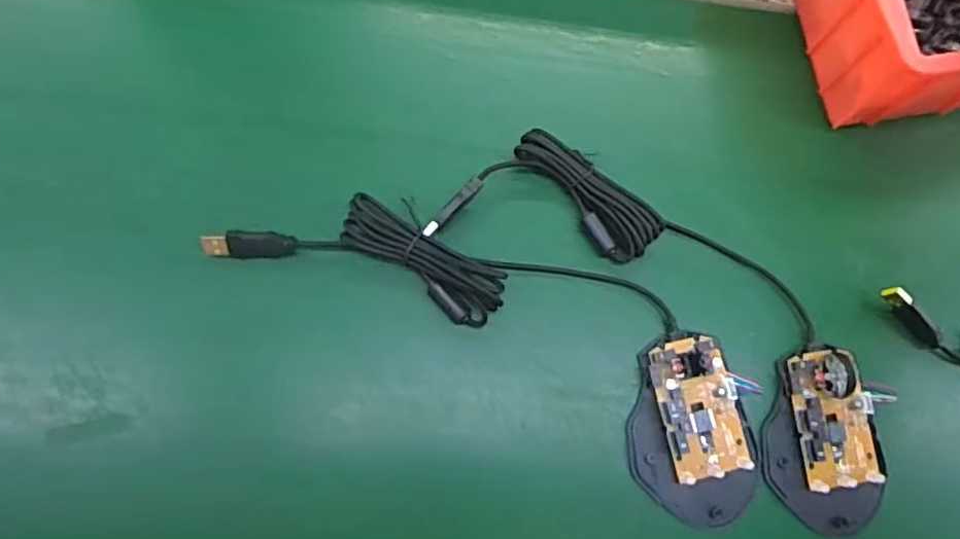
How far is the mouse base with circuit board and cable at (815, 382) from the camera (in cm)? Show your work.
Edge pixels: (468, 180), (882, 500)
Real span ≈ 30.5 cm
Span in pixels = √((882 - 468)² + (500 - 180)²) = 523 px
Focal length ≈ 630 px
Distance from the camera = focal length × real span / span in pixels = 630 × 30.5 / 523 = 36.7 cm
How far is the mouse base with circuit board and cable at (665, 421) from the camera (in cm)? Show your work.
Edge pixels: (230, 229), (742, 514)
Real span ≈ 32.9 cm
Span in pixels = √((742 - 230)² + (514 - 229)²) = 586 px
Distance from the camera = focal length × real span / span in pixels = 630 × 32.9 / 586 = 35.4 cm
